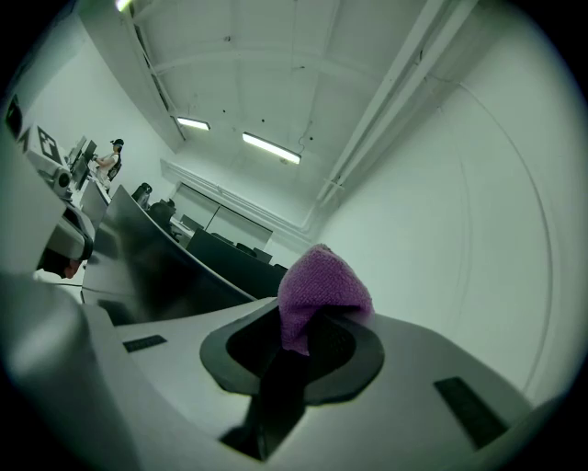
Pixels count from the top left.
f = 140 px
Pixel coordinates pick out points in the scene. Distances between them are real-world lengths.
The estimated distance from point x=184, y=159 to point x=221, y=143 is 152.1 cm.
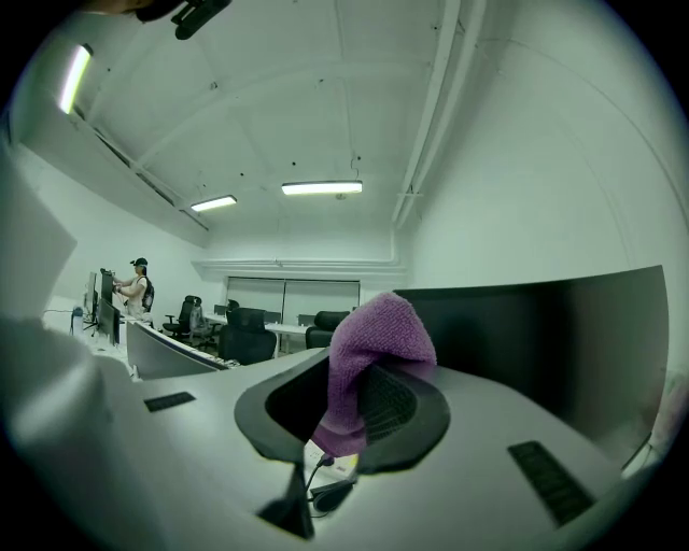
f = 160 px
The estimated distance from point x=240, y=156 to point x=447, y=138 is 309.0 cm.
